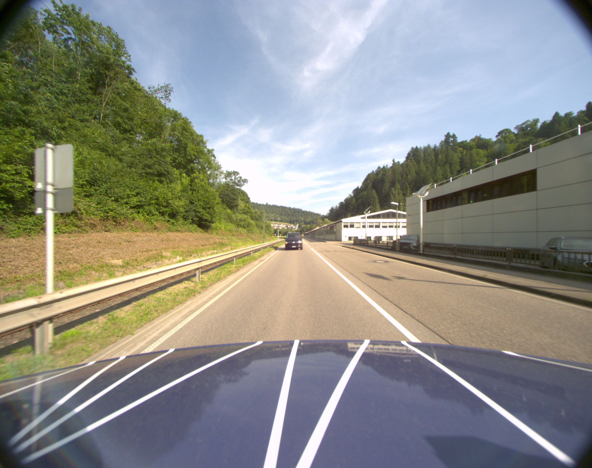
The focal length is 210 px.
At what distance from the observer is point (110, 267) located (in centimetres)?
1162

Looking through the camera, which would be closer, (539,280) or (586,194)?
(539,280)

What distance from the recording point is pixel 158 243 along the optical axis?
17.7 m

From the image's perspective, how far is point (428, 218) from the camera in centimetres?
2533

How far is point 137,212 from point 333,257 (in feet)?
64.2

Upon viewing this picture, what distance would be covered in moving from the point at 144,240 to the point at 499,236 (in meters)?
27.8

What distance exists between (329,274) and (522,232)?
50.3ft

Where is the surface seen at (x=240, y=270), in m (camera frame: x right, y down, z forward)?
(-2.63, 1.60, 9.62)

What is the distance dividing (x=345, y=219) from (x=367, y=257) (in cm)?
2876

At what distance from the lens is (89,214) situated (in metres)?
14.5

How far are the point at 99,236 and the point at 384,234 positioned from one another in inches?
1643

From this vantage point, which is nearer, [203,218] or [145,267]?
[145,267]

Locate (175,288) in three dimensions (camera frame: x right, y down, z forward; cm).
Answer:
(-382, 163, 654)

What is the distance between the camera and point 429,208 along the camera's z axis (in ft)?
83.4

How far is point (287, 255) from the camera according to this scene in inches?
691

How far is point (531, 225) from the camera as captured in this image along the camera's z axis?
13.8 meters

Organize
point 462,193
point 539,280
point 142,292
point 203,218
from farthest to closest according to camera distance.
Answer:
point 203,218 → point 462,193 → point 539,280 → point 142,292

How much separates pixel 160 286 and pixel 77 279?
864 cm

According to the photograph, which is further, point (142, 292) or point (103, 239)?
point (103, 239)

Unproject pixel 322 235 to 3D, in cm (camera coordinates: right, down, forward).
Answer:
(928, -40, 7737)

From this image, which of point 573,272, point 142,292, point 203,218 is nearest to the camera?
point 142,292

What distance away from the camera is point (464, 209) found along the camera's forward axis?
762 inches

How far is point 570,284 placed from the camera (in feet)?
19.0
